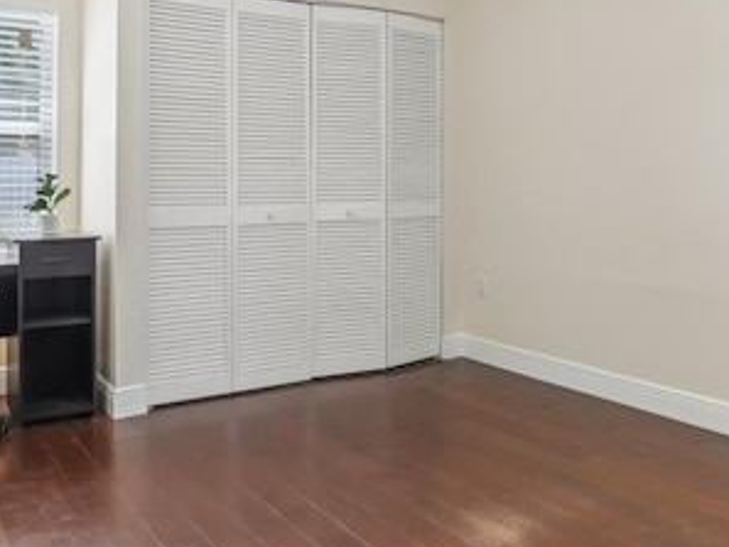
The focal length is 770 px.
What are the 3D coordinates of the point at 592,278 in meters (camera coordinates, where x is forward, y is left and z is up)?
(4.04, -1.18, -0.01)

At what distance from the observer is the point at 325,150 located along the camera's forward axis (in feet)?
14.0

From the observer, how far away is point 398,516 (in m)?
2.68

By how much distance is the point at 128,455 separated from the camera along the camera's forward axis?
3231 mm

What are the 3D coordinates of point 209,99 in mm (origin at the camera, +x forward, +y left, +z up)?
(3834, 797, 901)

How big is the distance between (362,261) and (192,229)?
1060mm

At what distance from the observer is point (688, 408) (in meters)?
3.66

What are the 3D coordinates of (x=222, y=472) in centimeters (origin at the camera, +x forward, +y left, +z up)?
(306, 55, -75)

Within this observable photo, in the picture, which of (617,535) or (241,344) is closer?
(617,535)

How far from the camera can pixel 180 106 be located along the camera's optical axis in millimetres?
3746

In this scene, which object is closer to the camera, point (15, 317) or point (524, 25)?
point (15, 317)

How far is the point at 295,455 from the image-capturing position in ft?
10.7

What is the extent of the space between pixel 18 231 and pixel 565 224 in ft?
9.64

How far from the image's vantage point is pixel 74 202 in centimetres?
416

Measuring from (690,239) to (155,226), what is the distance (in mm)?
2536

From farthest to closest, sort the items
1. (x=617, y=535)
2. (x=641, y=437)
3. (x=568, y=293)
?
(x=568, y=293), (x=641, y=437), (x=617, y=535)

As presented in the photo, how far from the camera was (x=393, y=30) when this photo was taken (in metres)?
4.44

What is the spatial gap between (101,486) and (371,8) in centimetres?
289

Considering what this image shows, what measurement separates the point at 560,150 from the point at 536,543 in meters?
2.28

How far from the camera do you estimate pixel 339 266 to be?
14.4 feet

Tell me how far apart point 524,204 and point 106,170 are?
7.52 feet

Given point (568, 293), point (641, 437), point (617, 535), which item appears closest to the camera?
point (617, 535)

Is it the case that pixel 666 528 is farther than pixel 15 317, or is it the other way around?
pixel 15 317
